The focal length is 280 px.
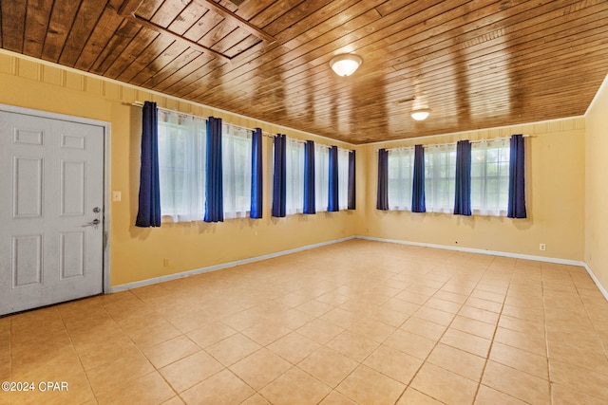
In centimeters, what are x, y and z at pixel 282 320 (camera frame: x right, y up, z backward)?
(-22, -123, -293)

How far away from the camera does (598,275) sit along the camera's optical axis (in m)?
3.92

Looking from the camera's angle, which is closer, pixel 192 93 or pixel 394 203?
pixel 192 93

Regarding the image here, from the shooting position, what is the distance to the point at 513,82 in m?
3.52

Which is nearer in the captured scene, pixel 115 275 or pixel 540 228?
pixel 115 275

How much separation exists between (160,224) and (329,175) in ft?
13.7

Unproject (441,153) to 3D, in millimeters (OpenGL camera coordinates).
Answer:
(3179, 1144, -6516)

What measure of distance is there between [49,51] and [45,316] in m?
2.75

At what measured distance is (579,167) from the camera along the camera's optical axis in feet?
16.6

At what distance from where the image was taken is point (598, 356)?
2295 millimetres

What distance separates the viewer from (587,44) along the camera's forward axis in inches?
103

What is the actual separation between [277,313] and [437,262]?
363 cm

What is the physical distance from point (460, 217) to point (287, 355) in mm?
5522

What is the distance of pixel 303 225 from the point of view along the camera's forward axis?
6.43 metres

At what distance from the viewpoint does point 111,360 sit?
2186mm

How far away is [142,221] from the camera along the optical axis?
376 centimetres

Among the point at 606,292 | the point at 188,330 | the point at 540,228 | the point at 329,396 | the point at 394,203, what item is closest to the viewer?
the point at 329,396

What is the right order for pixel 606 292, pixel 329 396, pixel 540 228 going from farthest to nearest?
pixel 540 228
pixel 606 292
pixel 329 396

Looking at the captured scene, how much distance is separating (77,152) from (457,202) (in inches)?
264

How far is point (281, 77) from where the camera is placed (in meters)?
3.45

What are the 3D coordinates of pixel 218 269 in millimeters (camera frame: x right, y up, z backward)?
(-1446, -1134, -4730)

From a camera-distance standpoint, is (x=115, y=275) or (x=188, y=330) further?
(x=115, y=275)

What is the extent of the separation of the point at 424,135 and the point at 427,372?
5771 mm
